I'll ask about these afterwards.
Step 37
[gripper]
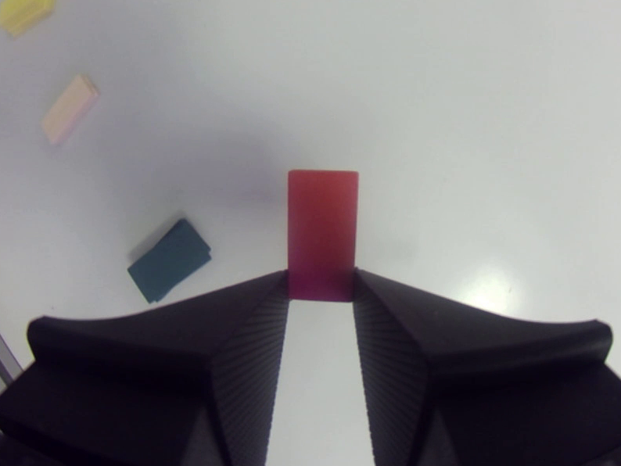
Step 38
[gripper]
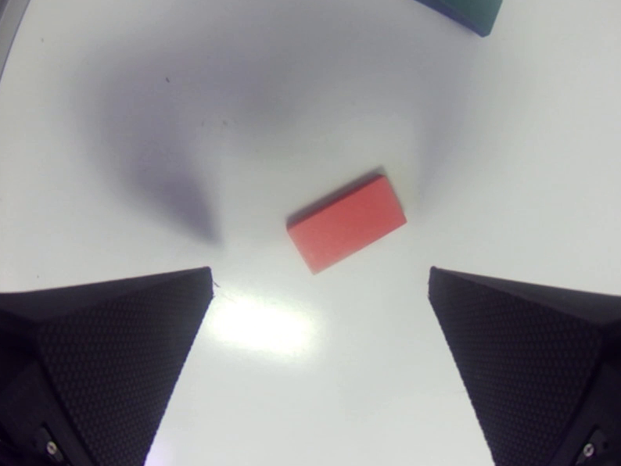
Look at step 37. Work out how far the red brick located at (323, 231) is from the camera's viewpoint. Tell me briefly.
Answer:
The red brick located at (323, 231) sits 12.8 cm from the camera.
